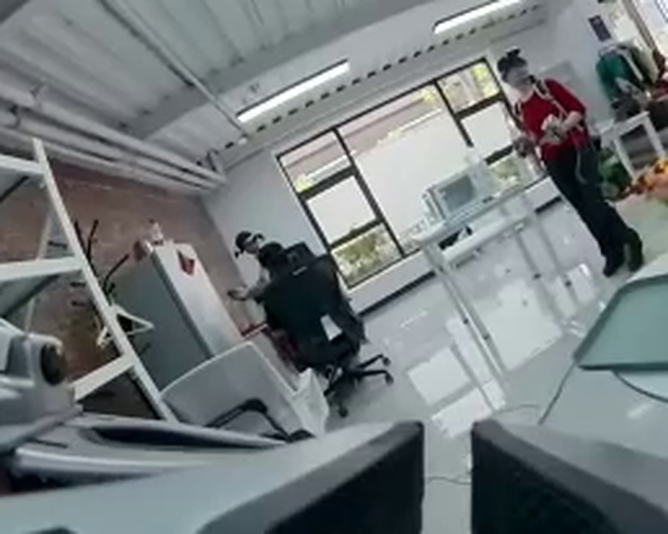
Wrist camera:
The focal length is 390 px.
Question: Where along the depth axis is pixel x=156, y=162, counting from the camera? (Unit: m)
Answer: 3.534 m

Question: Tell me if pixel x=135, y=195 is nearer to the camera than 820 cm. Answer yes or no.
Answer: yes

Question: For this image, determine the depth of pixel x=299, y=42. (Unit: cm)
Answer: 322.8 cm

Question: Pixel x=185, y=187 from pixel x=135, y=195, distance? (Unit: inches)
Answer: 34.1 in

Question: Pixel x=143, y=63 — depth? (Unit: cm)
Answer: 267.9 cm

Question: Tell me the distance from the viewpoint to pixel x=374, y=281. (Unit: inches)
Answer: 174.6 in

